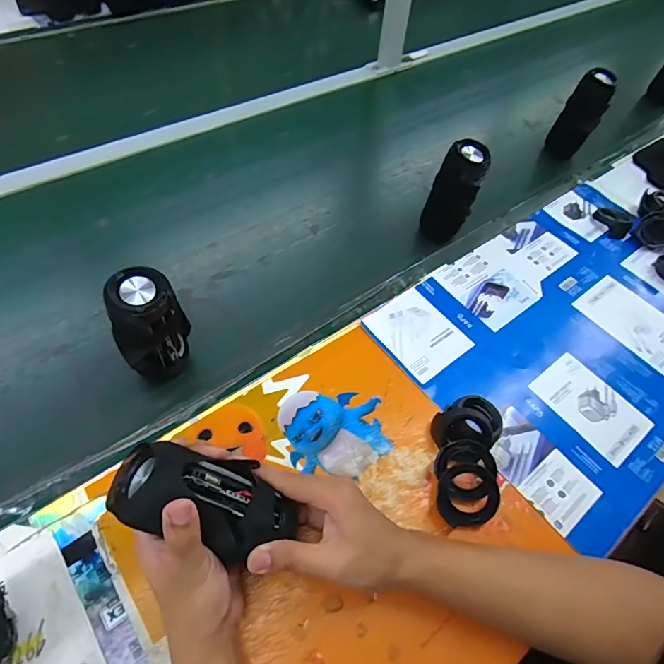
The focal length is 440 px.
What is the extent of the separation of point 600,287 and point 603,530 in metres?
0.364

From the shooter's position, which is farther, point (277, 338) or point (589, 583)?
point (277, 338)

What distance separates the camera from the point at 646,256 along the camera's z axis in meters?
0.720

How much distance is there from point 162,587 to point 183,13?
1407 mm

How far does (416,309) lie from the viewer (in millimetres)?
615

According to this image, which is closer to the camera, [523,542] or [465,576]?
[465,576]

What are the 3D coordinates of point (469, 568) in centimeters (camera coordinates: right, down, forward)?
(11.9, 20.5, 37.8)

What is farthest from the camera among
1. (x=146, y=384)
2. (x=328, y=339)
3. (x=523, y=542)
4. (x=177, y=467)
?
(x=328, y=339)

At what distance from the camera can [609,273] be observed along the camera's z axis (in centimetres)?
68.4

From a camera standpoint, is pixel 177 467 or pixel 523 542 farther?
pixel 523 542

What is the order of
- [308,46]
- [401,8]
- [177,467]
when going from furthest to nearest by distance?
[308,46] → [401,8] → [177,467]

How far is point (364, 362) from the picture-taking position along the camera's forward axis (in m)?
0.561

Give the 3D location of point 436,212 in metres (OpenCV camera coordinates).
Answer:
(0.163, -0.187, 0.686)

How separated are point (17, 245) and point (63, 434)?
31.3 cm

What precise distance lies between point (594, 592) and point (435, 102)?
1062 mm

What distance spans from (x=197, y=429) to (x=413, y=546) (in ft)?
0.857

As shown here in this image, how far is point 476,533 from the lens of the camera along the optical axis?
455 millimetres

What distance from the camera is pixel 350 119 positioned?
1.036 meters

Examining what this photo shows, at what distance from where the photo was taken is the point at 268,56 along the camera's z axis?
4.933 feet

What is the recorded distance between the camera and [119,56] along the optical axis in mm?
1124

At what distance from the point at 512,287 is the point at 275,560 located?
50.4 cm

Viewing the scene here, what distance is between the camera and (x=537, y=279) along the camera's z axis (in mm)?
669

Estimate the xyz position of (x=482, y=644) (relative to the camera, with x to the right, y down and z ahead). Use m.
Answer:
(0.135, 0.279, 0.391)
